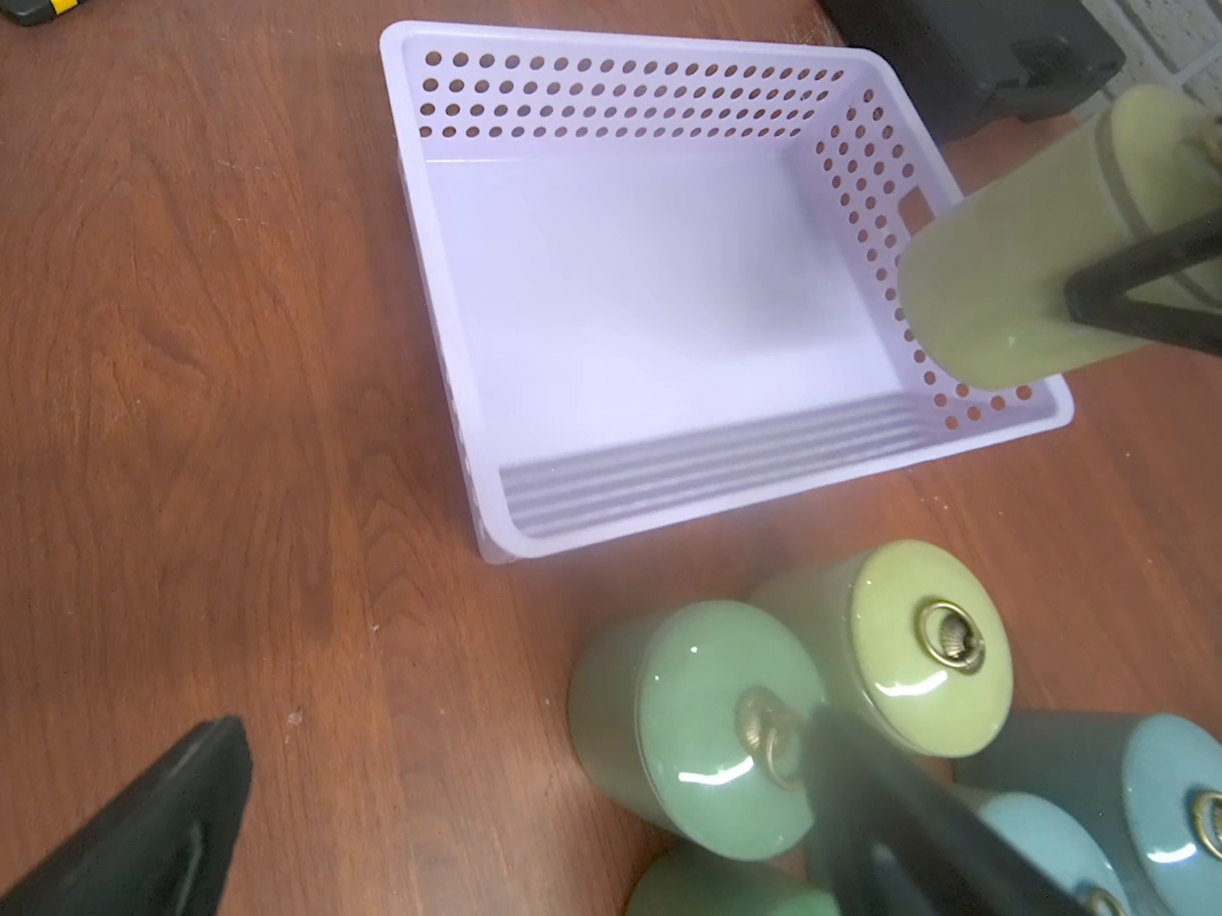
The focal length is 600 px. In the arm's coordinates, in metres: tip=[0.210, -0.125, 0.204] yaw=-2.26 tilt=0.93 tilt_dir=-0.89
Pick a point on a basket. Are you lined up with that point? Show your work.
Basket: pixel (667, 196)
Where the gripper would land, going straight down: (418, 703)
Gap right in the image ≈ 0.145 m
Gap up in the image ≈ 0.296 m
Image right, in the arm's axes = (cos(yaw), sin(yaw)) = (cos(-2.26), sin(-2.26)) = (-0.636, -0.772)
Image up, in the arm's axes = (-sin(yaw), cos(yaw)) = (0.772, -0.636)
Move = gap right × image right + gap up × image up = 0.145 × (-0.636, -0.772) + 0.296 × (0.772, -0.636) = (0.136, -0.300) m
Target = tip + move = (0.210, -0.125) + (0.136, -0.300) = (0.346, -0.425) m
Length of the move = √(0.136² + (-0.300)²) = 0.329 m
Lined up (within 0.02 m)? 0.329 ≥ 0.02, so no
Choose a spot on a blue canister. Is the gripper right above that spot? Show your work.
Blue canister: pixel (1164, 798)
Where the gripper would land, going straight down: (418, 703)
Gap right in the image ≈ 0.297 m
Gap up in the image ≈ -0.032 m
Image right, in the arm's axes = (cos(yaw), sin(yaw)) = (cos(-2.26), sin(-2.26)) = (-0.636, -0.772)
Image up, in the arm's axes = (-sin(yaw), cos(yaw)) = (0.772, -0.636)
Move = gap right × image right + gap up × image up = 0.297 × (-0.636, -0.772) + (-0.032) × (0.772, -0.636) = (-0.214, -0.209) m
Target = tip + move = (0.210, -0.125) + (-0.214, -0.209) = (-0.004, -0.334) m
Length of the move = √((-0.214)² + (-0.209)²) = 0.299 m
Lined up (within 0.02 m)? 0.299 ≥ 0.02, so no
